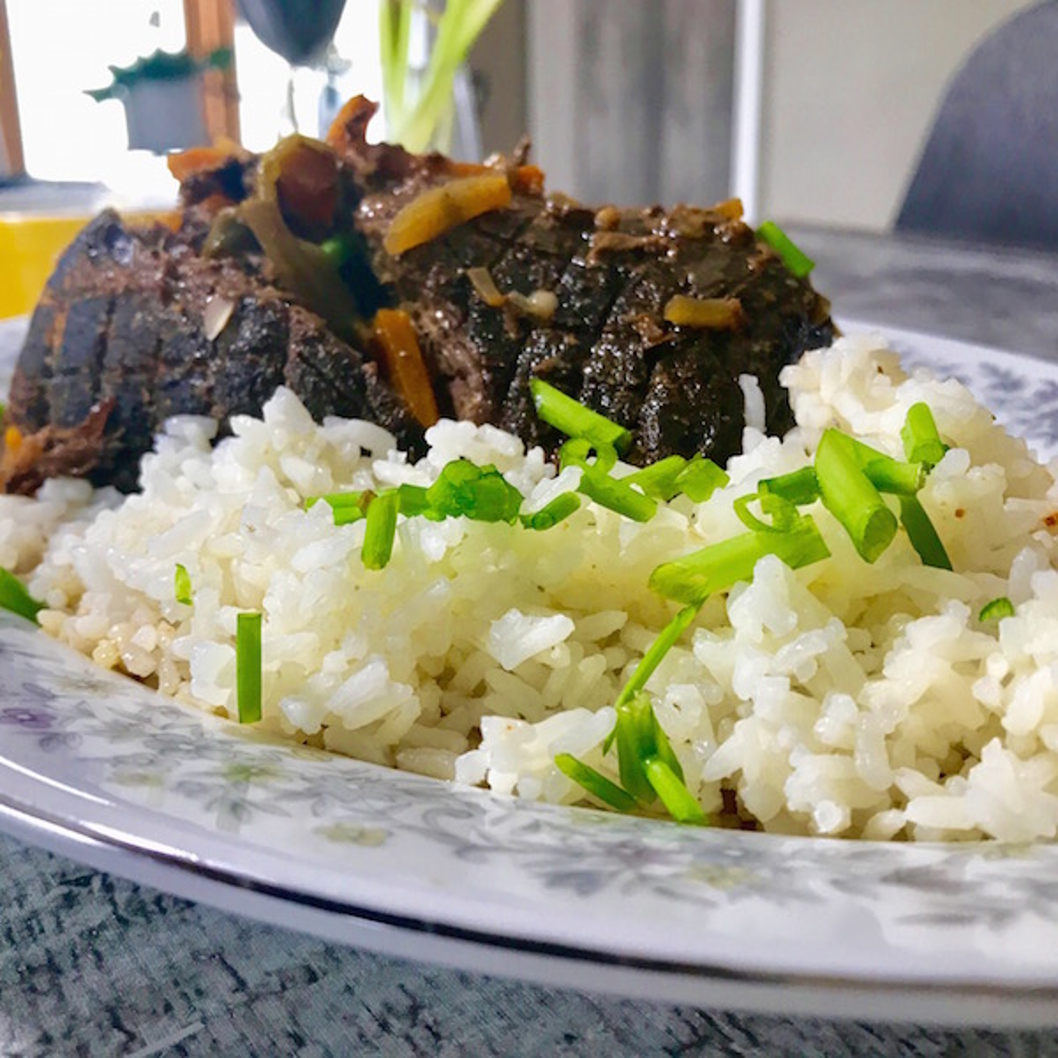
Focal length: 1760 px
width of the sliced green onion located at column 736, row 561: 0.6 centimetres
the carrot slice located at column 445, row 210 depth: 29.5 centimetres
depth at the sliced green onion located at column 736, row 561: 22.9 centimetres
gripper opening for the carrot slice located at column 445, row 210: 0.7 centimetres
